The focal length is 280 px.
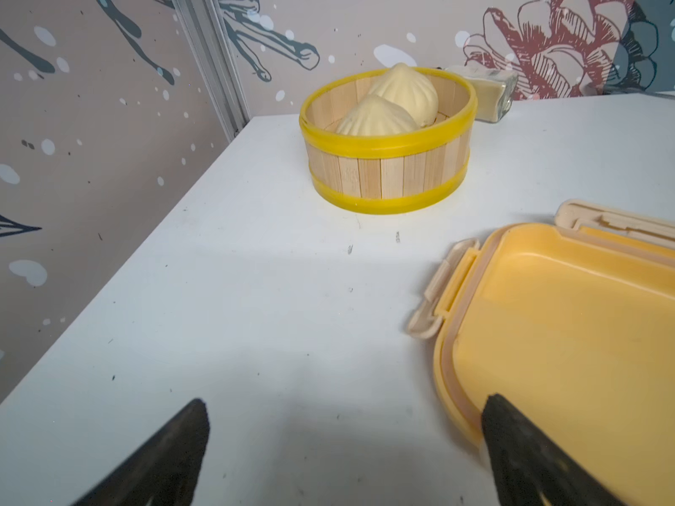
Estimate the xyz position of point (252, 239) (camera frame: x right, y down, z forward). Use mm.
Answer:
(-77, -12, 258)

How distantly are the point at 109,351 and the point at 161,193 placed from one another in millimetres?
231

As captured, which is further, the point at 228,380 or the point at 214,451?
the point at 228,380

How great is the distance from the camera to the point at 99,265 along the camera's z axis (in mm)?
302

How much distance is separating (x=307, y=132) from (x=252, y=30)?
0.294 metres

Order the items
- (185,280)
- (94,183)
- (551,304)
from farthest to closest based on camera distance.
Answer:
(94,183) → (185,280) → (551,304)

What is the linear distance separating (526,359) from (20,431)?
295mm

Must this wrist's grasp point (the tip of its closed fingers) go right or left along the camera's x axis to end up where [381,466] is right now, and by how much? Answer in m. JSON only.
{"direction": "right", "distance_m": 0.019}

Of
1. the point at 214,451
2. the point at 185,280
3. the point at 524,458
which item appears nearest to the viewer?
the point at 524,458

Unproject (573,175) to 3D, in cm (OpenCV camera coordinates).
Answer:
(21.5, -6.6, 25.3)

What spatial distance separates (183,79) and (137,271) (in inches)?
11.30

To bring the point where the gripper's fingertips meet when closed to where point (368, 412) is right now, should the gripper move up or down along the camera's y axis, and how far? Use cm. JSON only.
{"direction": "down", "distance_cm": 3.0}

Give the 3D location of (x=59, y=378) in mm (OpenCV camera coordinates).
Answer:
(-184, 78, 193)

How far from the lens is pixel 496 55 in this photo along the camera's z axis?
38.1cm

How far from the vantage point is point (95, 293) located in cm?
30.0

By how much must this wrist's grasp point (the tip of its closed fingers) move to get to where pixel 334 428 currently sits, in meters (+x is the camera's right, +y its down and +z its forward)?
(-0.003, 0.036, 0.053)

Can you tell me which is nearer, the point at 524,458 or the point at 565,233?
the point at 524,458

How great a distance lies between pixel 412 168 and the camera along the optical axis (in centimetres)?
22.3

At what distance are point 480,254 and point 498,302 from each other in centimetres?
3.0

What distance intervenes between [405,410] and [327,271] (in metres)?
0.104

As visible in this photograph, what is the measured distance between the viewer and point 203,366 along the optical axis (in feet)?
0.600

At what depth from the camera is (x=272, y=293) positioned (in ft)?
0.701

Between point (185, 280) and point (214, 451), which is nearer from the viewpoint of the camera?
point (214, 451)

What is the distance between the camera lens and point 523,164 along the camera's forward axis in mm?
273

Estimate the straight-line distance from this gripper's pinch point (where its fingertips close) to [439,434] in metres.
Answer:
0.073

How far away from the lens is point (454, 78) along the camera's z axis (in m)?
0.270

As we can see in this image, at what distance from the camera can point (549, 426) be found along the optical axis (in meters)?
0.131
